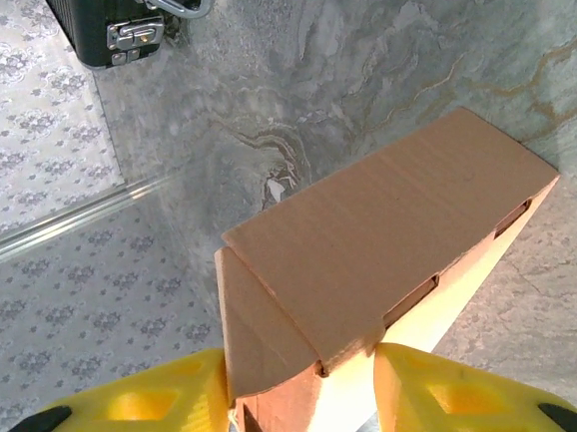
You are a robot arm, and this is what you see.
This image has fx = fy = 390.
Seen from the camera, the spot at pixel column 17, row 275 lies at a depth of 774 millimetres.
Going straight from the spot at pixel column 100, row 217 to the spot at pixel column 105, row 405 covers 886 millimetres.
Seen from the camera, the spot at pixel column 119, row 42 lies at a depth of 272 millimetres.
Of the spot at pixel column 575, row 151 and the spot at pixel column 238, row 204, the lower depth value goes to the spot at pixel column 575, row 151.
